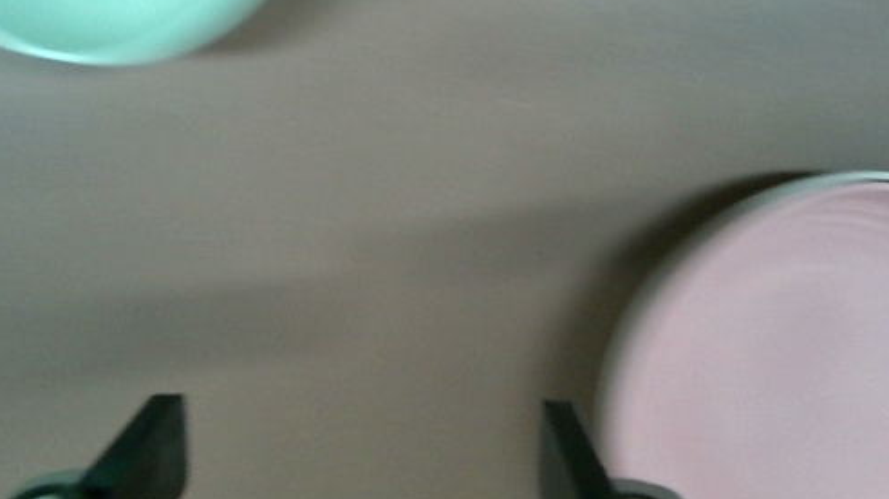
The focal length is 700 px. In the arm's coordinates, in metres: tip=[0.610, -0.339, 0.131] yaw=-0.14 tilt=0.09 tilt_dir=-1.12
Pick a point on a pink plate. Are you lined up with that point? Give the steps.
Pink plate: pixel (810, 371)
Spot straight below the gripper: (365, 279)
Offset right in the image ~ 0.183 m
Offset up in the image ~ -0.041 m
Image right, in the arm's axes = (cos(yaw), sin(yaw)) = (cos(-0.14), sin(-0.14)) = (0.990, -0.140)
Image up, in the arm's axes = (-sin(yaw), cos(yaw)) = (0.140, 0.990)
Move = offset right * image right + offset up * image up = 0.183 * (0.990, -0.140) + (-0.041) * (0.140, 0.990) = (0.175, -0.066) m
Goal = tip + move = (0.610, -0.339) + (0.175, -0.066) = (0.785, -0.405) m
Length of the move = sqrt(0.175**2 + (-0.066)**2) = 0.187 m
Lined up (within 0.02 m)? 0.187 >= 0.02, so no
